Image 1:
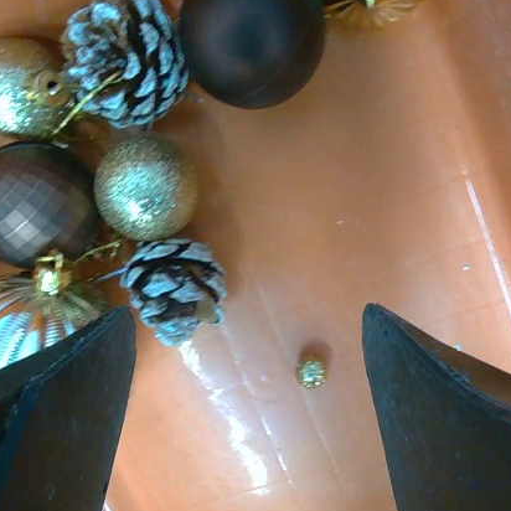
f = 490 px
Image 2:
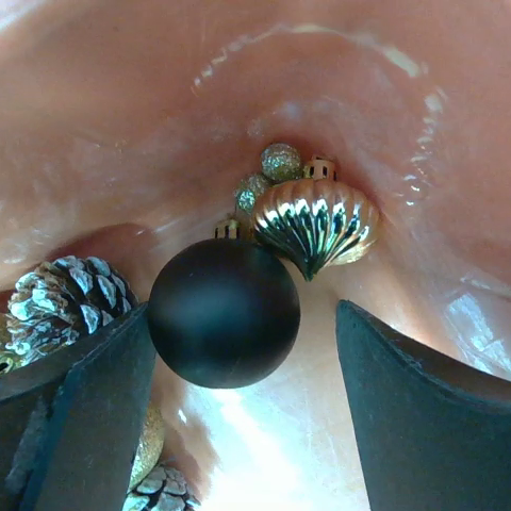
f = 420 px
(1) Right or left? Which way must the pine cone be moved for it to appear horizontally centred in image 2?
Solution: right
